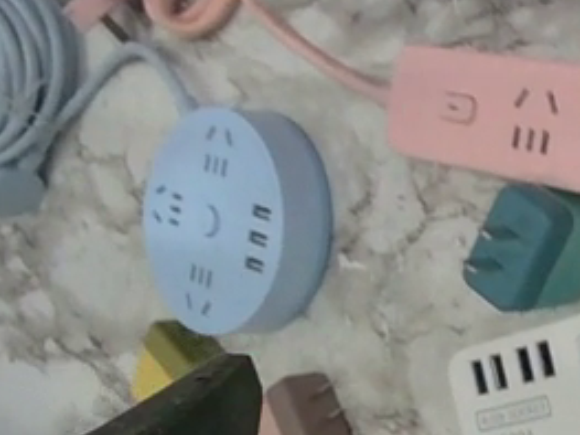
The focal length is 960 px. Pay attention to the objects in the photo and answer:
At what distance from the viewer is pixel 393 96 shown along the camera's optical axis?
387 millimetres

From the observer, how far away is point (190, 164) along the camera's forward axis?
486 mm

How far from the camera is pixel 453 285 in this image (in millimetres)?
398

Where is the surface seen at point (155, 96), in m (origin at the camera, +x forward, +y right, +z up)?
(0.562, -0.069, 0.066)

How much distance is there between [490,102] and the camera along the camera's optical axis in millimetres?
349

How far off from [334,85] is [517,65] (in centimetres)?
12.9

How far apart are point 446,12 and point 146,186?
22.7 centimetres

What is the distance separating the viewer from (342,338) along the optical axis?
0.448 metres

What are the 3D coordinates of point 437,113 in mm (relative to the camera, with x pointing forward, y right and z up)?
(368, 57, 40)

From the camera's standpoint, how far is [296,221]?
1.438ft

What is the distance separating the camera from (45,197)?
0.650 m

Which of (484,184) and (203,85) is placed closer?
(484,184)

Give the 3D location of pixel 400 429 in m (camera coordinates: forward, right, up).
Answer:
(0.420, 0.049, -0.093)

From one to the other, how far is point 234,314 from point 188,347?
2.19 inches

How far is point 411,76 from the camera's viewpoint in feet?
1.246

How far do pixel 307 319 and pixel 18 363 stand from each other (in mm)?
280

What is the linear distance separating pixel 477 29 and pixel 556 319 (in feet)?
0.405

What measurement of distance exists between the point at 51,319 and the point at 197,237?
0.650 ft

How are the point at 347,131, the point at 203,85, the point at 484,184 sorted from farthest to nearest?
1. the point at 203,85
2. the point at 347,131
3. the point at 484,184

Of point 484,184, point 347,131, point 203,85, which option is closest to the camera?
point 484,184

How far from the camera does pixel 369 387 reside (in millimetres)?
434
